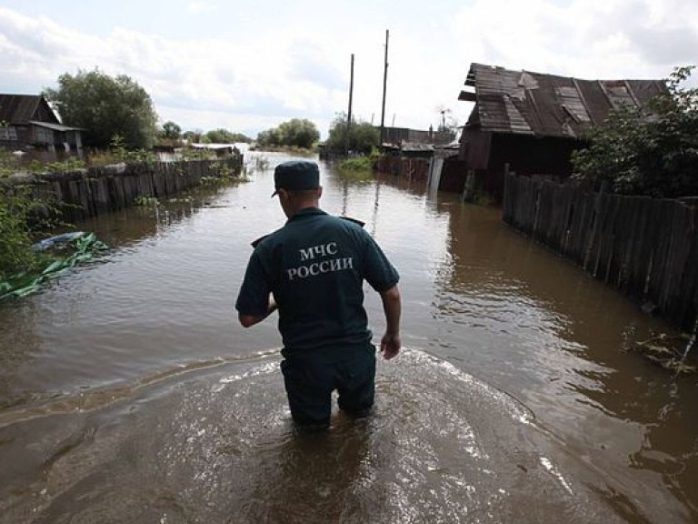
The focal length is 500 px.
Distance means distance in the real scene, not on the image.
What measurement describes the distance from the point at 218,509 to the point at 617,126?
9.77 m

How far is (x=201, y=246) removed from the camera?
30.4 feet

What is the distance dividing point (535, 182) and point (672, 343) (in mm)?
6085

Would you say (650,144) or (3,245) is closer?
(3,245)

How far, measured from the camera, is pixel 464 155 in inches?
842

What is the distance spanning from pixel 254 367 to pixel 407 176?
27.0 m

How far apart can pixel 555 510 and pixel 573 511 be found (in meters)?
0.10

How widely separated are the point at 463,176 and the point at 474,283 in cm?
1600

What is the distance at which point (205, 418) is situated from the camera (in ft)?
11.3

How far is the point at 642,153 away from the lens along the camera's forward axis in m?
8.09

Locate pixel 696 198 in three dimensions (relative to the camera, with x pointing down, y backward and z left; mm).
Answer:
(-722, -5684, -3975)

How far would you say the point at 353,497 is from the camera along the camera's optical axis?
266 centimetres

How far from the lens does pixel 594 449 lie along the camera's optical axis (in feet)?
11.0

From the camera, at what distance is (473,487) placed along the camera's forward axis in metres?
2.80

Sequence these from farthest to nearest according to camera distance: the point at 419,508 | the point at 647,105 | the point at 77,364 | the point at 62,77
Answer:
the point at 62,77 > the point at 647,105 > the point at 77,364 > the point at 419,508

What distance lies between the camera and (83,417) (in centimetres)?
348

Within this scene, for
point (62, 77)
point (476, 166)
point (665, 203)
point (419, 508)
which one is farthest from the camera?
point (62, 77)

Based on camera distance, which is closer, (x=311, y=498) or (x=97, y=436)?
(x=311, y=498)

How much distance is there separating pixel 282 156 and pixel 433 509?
6646 centimetres

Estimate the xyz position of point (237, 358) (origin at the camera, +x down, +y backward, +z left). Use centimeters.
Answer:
(90, -460, 103)

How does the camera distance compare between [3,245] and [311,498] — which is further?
[3,245]

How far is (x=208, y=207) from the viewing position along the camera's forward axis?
14945 mm

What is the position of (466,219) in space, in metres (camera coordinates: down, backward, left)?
(-1.22, -14.32, -3.39)
